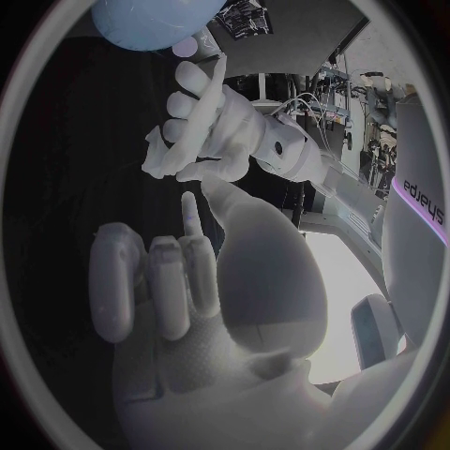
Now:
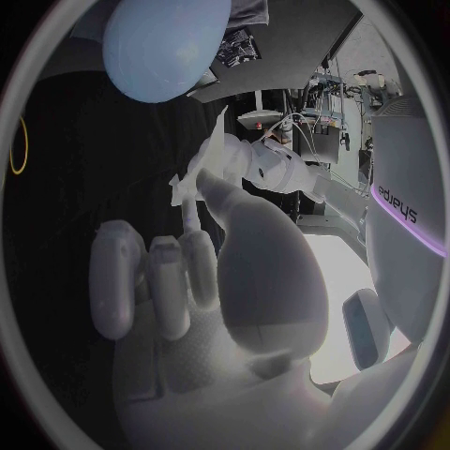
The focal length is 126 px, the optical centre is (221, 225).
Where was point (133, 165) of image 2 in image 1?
[125, 146]
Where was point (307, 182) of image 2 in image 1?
[318, 171]
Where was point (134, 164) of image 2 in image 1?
[126, 145]
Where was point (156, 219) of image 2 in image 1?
[148, 207]
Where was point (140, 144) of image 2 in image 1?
[133, 124]
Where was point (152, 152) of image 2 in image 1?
[146, 133]
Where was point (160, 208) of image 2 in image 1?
[154, 195]
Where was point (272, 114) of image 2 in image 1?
[275, 105]
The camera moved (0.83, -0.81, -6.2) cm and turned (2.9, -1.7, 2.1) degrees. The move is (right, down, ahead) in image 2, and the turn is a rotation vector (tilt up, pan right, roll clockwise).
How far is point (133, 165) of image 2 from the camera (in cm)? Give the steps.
In image 1: (125, 146)
Lens distortion: too large to triangulate
Depth ≈ 56.2 cm
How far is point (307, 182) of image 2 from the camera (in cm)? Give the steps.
In image 1: (318, 171)
Lens distortion: too large to triangulate
Depth ≈ 35.7 cm
